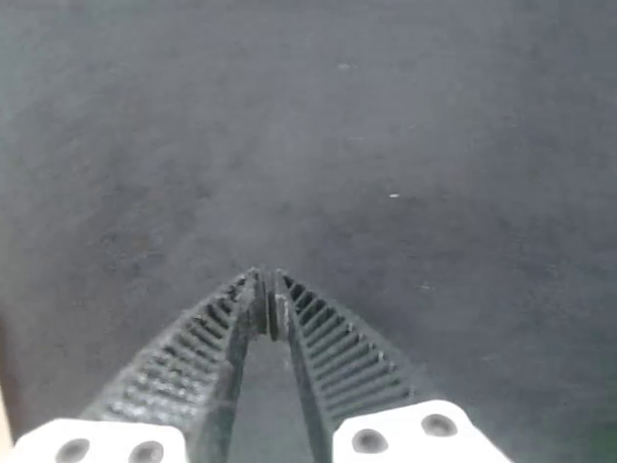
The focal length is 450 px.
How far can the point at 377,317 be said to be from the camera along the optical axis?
0.146m

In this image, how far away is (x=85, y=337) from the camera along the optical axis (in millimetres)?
152

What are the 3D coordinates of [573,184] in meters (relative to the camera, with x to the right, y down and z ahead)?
(0.083, -0.015, 0.143)

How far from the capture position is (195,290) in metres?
0.150

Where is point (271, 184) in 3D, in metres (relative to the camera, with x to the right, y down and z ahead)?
(-0.012, -0.016, 0.148)

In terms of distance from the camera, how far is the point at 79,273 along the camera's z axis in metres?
0.152

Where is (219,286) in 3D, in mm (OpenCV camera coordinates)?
(-30, 18, 149)

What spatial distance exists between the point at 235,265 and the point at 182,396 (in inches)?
2.68

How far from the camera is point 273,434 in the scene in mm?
148

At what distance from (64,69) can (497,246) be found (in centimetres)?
15.6

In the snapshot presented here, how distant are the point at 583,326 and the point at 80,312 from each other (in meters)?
0.164

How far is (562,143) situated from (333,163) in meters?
0.072

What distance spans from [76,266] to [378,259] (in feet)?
0.335

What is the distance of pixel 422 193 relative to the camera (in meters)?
0.146

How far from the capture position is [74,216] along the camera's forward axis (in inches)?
6.00

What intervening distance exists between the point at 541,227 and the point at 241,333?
0.100 metres

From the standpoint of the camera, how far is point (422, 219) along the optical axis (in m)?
0.146

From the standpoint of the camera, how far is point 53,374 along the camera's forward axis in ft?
0.501
